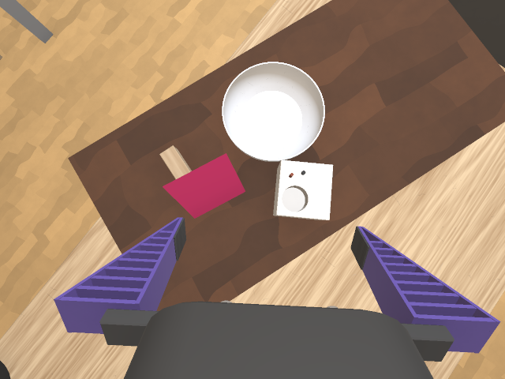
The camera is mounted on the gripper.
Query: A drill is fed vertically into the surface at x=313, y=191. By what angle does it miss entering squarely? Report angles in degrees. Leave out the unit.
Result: 0
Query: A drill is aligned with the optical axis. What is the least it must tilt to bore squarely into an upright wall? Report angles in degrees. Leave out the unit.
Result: 84
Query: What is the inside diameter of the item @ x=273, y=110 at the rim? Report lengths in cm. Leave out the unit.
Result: 14.7
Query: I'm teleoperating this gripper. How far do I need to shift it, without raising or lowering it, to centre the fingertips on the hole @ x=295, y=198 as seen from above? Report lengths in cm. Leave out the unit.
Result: 5.6
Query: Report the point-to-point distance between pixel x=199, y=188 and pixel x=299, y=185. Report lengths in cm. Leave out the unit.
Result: 13.6
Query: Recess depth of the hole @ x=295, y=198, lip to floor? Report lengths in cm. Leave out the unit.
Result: 2.2
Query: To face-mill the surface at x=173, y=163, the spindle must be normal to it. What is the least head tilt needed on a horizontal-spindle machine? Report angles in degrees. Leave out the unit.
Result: 90
